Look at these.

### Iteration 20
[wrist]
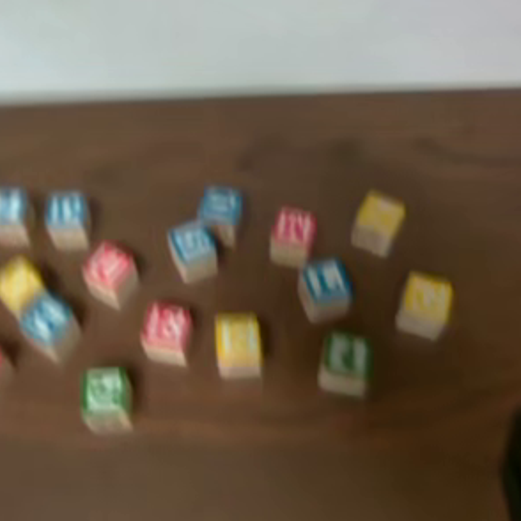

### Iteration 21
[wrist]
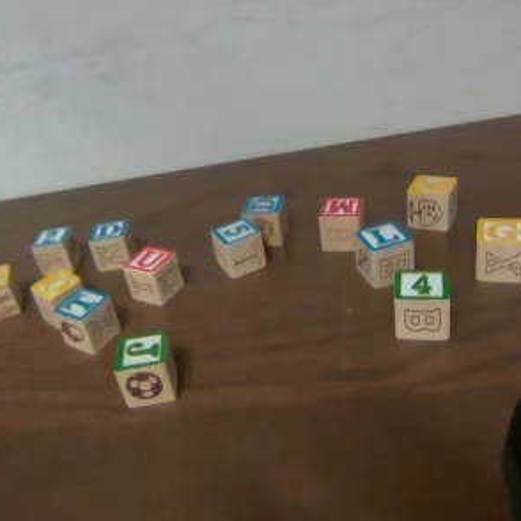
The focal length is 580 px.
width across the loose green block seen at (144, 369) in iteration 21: 3.4 centimeters.
